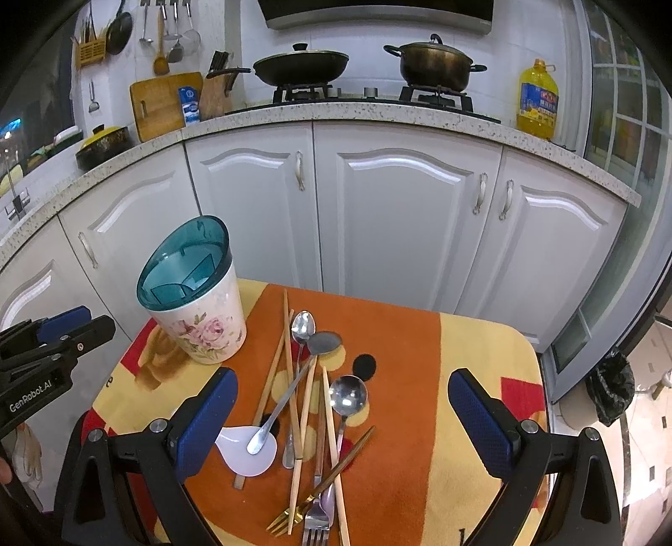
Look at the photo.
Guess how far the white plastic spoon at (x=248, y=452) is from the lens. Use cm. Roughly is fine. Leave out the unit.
21
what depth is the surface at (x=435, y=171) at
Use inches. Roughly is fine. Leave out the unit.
20
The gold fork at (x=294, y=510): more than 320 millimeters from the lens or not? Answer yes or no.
no
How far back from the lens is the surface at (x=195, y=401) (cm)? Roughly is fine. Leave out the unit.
8
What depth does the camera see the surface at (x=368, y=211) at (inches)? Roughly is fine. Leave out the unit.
25
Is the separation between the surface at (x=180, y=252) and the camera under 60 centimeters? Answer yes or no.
yes
